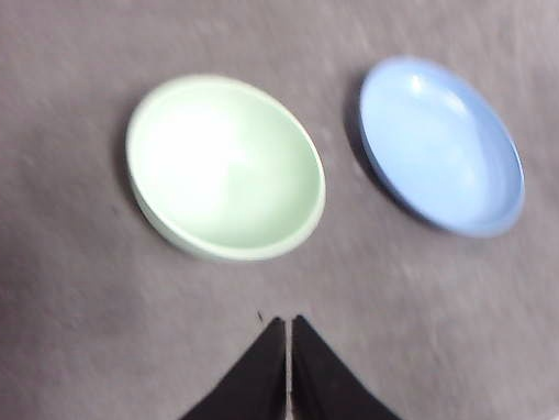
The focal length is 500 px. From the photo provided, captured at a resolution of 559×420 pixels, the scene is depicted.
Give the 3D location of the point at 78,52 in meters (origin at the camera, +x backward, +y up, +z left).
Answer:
(-0.381, 0.119, 0.151)

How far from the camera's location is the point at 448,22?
0.643 metres

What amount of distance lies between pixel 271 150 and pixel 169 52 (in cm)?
12.7

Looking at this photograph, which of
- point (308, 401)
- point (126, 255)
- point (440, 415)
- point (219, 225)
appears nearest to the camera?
point (308, 401)

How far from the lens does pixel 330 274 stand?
0.392 m

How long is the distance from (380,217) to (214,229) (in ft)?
0.538

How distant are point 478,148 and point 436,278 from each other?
0.577ft

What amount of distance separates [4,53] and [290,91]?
22.8 centimetres

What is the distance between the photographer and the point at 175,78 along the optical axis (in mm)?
410

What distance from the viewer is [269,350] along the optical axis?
10.2cm

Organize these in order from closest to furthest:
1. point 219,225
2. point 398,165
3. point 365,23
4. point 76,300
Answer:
point 76,300 → point 219,225 → point 398,165 → point 365,23

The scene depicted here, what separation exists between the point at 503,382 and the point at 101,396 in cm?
32.2

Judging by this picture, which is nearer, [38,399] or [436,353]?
[38,399]

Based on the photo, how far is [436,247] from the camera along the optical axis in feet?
1.493

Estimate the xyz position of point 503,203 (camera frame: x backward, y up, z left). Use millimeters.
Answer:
(-502, 6, -226)

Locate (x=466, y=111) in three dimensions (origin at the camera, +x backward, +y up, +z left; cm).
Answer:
(-54.8, 10.8, -20.6)

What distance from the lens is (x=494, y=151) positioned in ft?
1.753

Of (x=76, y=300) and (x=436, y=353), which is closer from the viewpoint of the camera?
(x=76, y=300)

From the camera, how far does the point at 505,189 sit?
1.682ft

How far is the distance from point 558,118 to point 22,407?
678 millimetres

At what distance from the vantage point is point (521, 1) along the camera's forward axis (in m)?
0.767

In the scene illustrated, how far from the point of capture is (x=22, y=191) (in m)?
0.319

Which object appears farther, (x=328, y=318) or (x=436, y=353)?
(x=436, y=353)
